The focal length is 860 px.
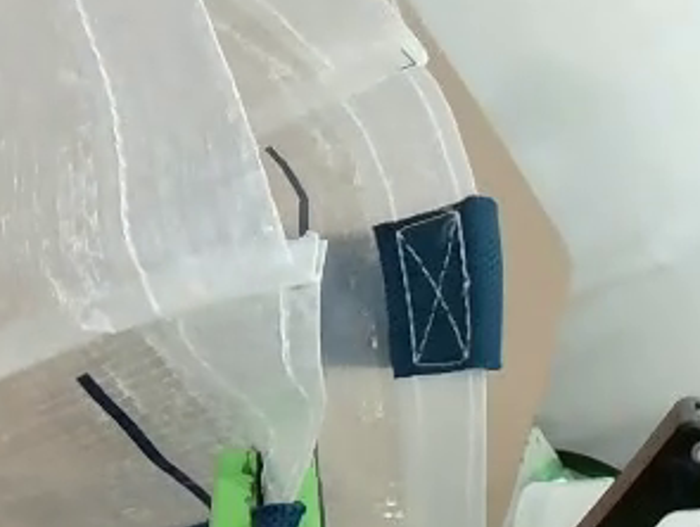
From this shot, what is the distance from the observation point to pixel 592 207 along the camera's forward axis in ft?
5.55

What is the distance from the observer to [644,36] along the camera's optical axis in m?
1.42

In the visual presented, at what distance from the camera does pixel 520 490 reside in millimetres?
952

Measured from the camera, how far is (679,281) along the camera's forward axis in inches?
67.81

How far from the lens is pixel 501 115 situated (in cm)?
163.9

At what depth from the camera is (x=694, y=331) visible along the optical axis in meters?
1.80

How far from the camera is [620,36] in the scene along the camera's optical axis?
1.44 meters

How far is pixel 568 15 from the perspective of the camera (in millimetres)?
1451

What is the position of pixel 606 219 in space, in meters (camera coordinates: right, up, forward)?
(0.522, 0.088, 1.700)

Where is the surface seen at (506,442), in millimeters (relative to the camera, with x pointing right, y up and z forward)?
(134, -152, 713)

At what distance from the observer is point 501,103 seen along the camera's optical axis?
1625mm

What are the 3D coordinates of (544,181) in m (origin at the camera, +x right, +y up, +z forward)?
(0.393, 0.163, 1.701)
